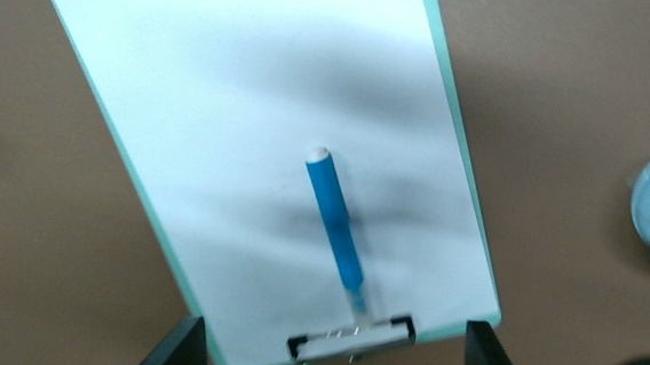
To face the blue marker located at (322, 168) head-on, the hand should translate 1.7 centimeters to the left and 4.7 centimeters up.
Looking down the gripper's axis, the fingertips are behind the blue marker located at (322, 168) by 12.0 centimeters.
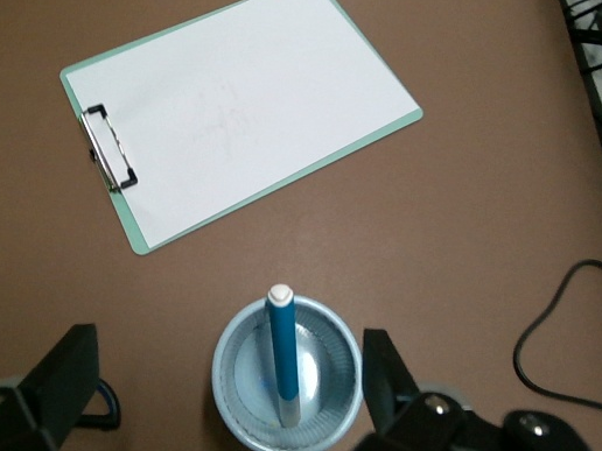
Looking down the gripper's axis, the fingertips are behind the blue marker located at (280, 303) by 9.3 centimeters.
